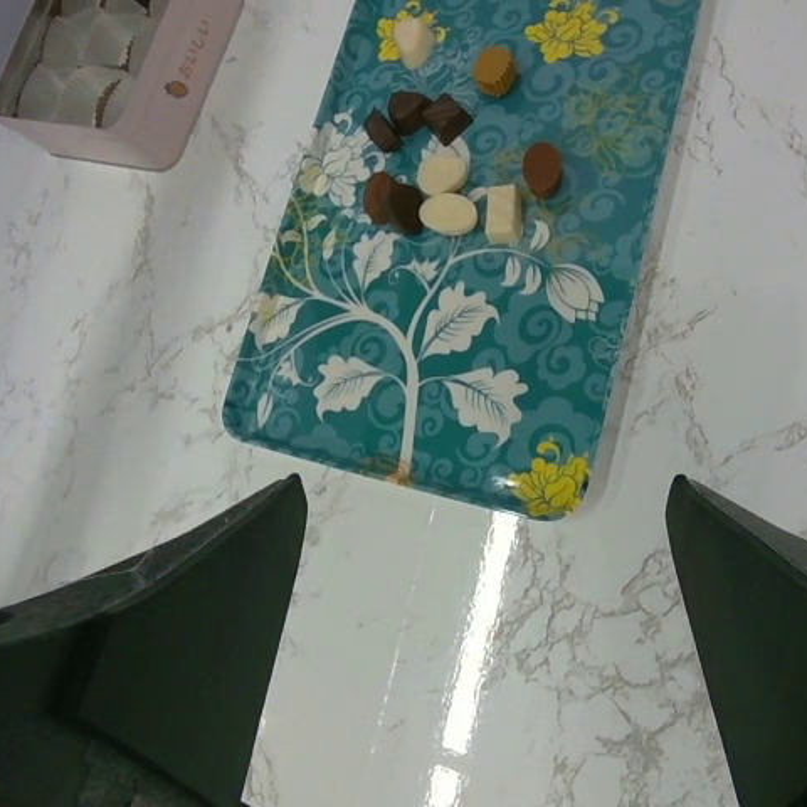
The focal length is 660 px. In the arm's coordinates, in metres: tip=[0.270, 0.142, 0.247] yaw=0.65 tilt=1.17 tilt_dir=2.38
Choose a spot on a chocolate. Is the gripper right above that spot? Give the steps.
Chocolate: at (448, 118)
Where the gripper would land: (633, 551)
Gap right in the image ≈ -0.103 m
Gap up in the image ≈ 0.289 m
Image right, in the arm's axes = (cos(yaw), sin(yaw)) = (cos(0.65), sin(0.65)) = (0.796, 0.605)
Image up, in the arm's axes = (-sin(yaw), cos(yaw)) = (-0.605, 0.796)
Move = gap right × image right + gap up × image up = -0.103 × (0.796, 0.605) + 0.289 × (-0.605, 0.796) = (-0.257, 0.168) m
New position = tip + move = (0.270, 0.142) + (-0.257, 0.168) = (0.013, 0.310) m
Length of the move = √((-0.257)² + 0.168²) = 0.307 m
Lined up (within 0.02 m)? 0.307 ≥ 0.02, so no
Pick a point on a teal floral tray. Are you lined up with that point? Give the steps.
Teal floral tray: at (432, 362)
Where the gripper would land: (633, 551)
Gap right in the image ≈ -0.120 m
Gap up in the image ≈ 0.121 m
Image right, in the arm's axes = (cos(yaw), sin(yaw)) = (cos(0.65), sin(0.65)) = (0.796, 0.605)
Image up, in the arm's axes = (-sin(yaw), cos(yaw)) = (-0.605, 0.796)
Move = gap right × image right + gap up × image up = -0.120 × (0.796, 0.605) + 0.121 × (-0.605, 0.796) = (-0.169, 0.024) m
New position = tip + move = (0.270, 0.142) + (-0.169, 0.024) = (0.101, 0.166) m
Length of the move = √((-0.169)² + 0.024²) = 0.171 m
Lined up (within 0.02 m)? 0.171 ≥ 0.02, so no
